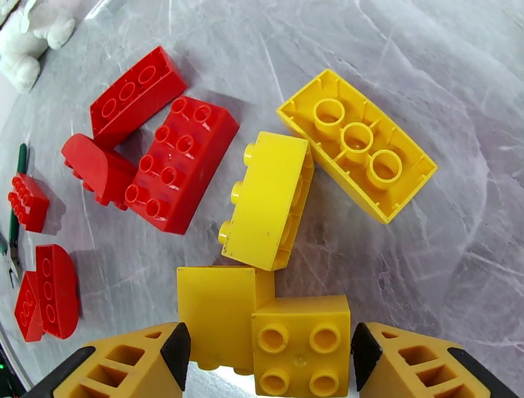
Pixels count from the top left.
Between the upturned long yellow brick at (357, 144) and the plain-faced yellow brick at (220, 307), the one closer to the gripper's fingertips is the plain-faced yellow brick.
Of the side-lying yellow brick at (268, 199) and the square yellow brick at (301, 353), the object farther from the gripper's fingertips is the side-lying yellow brick.
